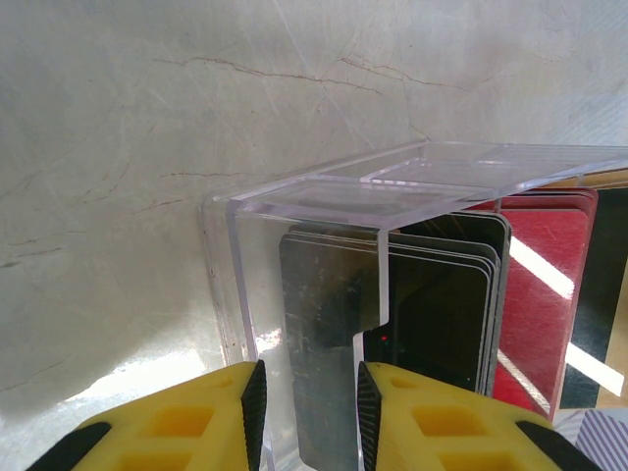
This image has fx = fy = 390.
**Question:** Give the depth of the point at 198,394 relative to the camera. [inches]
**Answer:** ~2.8 in.

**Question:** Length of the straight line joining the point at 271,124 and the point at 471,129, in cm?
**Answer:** ~10.4 cm.

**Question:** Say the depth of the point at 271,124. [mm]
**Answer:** ~105 mm.

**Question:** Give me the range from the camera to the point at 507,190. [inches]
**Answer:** ~3.8 in.

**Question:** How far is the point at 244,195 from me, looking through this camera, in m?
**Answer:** ~0.105 m.

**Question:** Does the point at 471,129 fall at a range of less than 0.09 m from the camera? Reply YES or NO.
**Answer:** NO.

